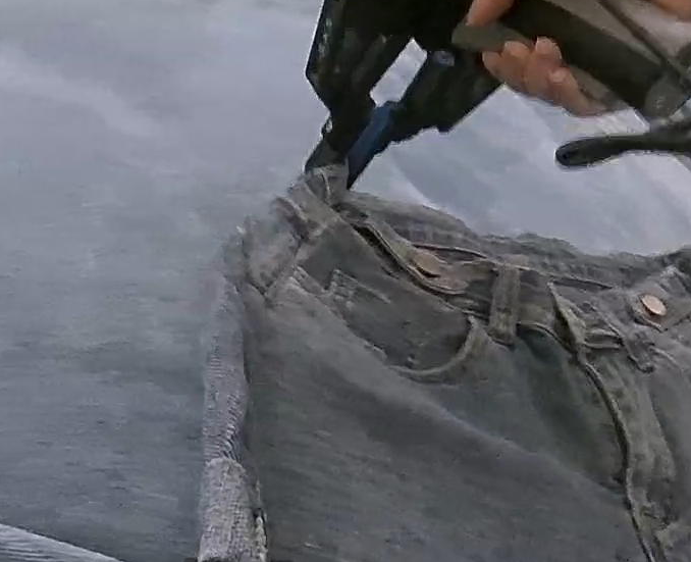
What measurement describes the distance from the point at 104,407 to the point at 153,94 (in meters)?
0.252

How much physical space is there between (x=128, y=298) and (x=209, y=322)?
0.114 ft

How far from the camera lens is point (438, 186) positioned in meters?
0.509

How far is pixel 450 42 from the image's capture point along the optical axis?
0.360m

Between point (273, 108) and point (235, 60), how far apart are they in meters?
0.069

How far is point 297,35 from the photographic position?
2.090 ft

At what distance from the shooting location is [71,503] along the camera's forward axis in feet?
0.732

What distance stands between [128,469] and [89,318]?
7.1cm

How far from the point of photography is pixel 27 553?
0.199 m

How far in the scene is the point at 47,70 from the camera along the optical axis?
1.392 ft

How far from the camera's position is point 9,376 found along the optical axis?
0.249 meters

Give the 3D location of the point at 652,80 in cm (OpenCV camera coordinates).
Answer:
(12.3, -8.2, 28.0)

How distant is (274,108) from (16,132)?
185 millimetres

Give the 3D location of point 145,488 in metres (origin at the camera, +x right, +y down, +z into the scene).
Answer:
(-0.066, 0.068, 0.240)

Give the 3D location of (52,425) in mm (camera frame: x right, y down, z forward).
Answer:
(-99, 48, 243)

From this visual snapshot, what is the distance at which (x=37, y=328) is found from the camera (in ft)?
0.893

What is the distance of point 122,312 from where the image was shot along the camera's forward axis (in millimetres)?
296
